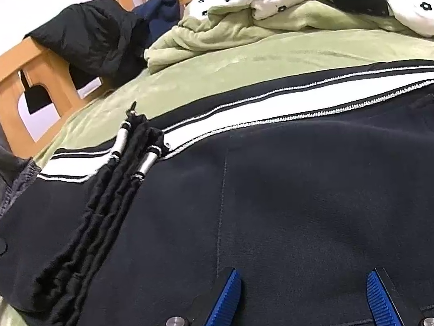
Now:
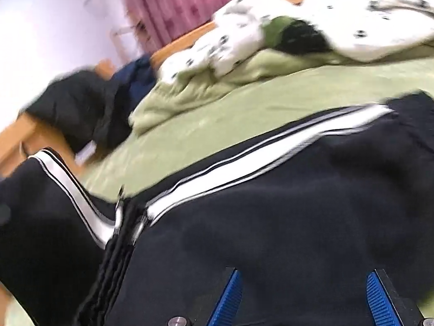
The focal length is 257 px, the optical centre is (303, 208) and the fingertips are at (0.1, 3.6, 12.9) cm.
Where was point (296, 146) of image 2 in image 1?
[401, 87]
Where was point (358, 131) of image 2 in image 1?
out of view
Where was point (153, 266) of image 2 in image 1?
[171, 211]
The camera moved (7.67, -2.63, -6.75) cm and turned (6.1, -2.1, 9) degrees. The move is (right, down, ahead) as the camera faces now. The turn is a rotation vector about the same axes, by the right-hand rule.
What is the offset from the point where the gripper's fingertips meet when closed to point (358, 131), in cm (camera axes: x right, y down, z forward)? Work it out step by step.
Same point in image 1: out of view, so can't triangulate
Depth ≈ 21.9 cm
Right of the camera ≈ 4.9 cm
Down from the camera ≈ -6.8 cm
From the fingertips = (right, down, depth) - fingertips = (4.9, -6.8, 21.9) - (0.1, 3.6, 12.9) = (4.8, -10.4, 9.0) cm
Is that point where the fingertips would close? no
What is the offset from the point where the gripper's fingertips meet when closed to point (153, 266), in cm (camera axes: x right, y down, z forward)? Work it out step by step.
Same point in image 1: (171, 211)
Lens distortion: too large to triangulate
Depth ≈ 21.7 cm
Right of the camera ≈ -14.8 cm
Down from the camera ≈ 5.8 cm
From the fingertips = (right, down, depth) - fingertips = (-14.8, 5.8, 21.7) - (0.1, 3.6, 12.9) = (-14.9, 2.2, 8.8) cm
Is that point where the fingertips would close? no
